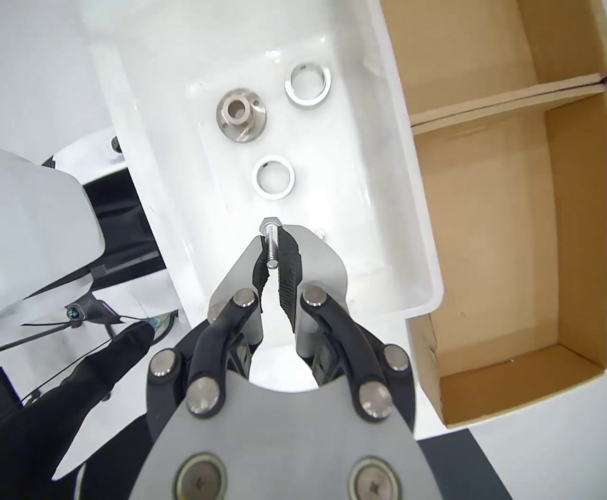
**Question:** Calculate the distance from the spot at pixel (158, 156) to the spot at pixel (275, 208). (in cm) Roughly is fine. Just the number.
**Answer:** 15

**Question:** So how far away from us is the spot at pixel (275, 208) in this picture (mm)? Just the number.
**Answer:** 273

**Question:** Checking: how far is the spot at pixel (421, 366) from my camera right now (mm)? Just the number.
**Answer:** 272

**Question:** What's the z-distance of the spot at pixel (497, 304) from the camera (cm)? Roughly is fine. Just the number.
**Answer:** 27

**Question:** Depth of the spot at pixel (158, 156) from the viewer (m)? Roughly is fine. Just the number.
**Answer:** 0.26

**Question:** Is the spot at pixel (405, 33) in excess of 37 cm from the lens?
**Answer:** No.

